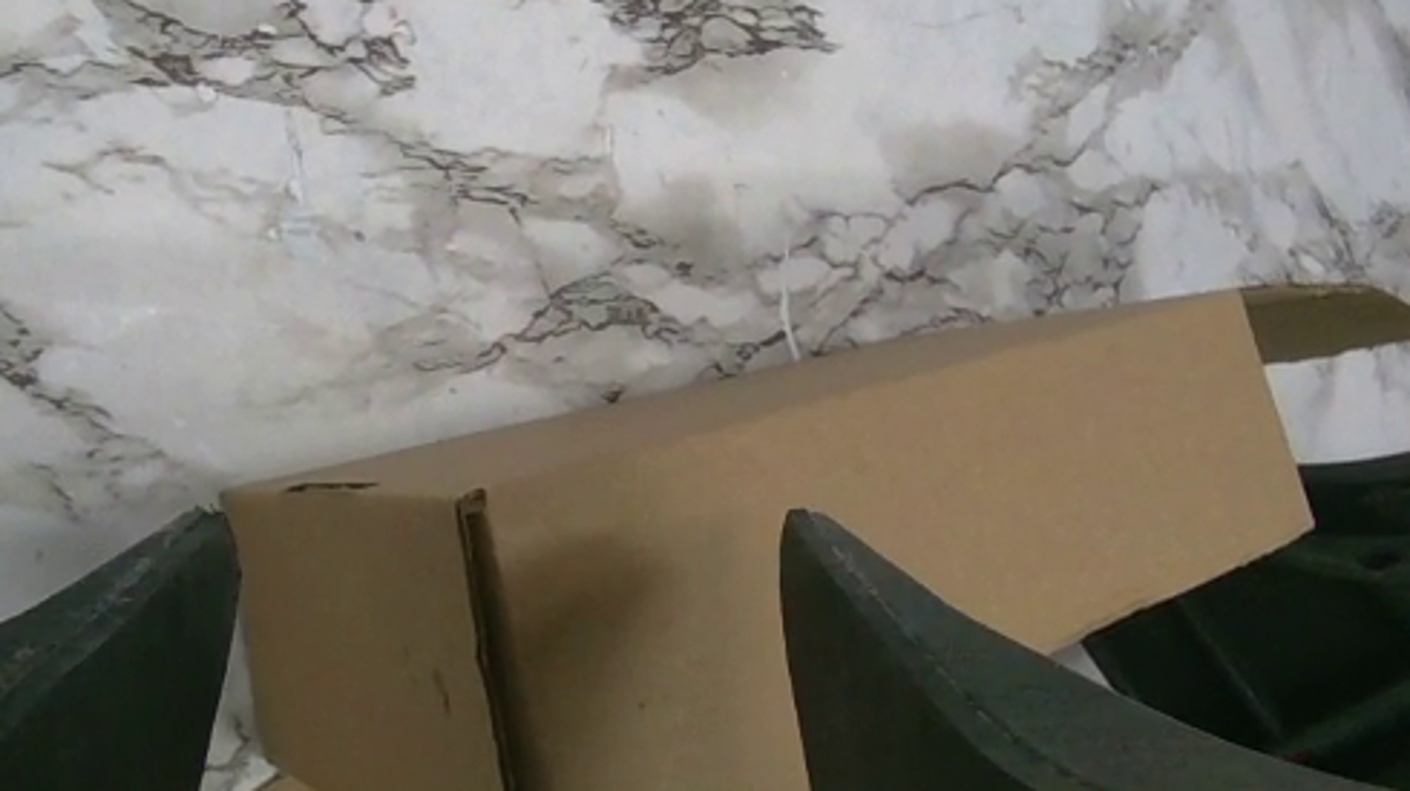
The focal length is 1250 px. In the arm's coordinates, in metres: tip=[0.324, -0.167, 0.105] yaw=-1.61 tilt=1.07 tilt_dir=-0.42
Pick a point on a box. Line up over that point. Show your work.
Box: pixel (505, 582)
Going straight down, the gripper lands at: (497, 536)
Error right in the image ≈ 0.001 m
Error up in the image ≈ -0.006 m
Image right, in the arm's axes = (cos(yaw), sin(yaw)) = (cos(-1.61), sin(-1.61)) = (-0.039, -0.999)
Image up, in the arm's axes = (-sin(yaw), cos(yaw)) = (0.999, -0.039)
Move = error right × image right + error up × image up = 0.001 × (-0.039, -0.999) + (-0.006) × (0.999, -0.039) = (-0.006, -0.001) m
Goal = tip + move = (0.324, -0.167) + (-0.006, -0.001) = (0.318, -0.168) m
Distance to move = √((-0.006)² + (-0.001)²) = 0.006 m
Lined up before the move (within 0.02 m)? 0.006 < 0.02, so yes
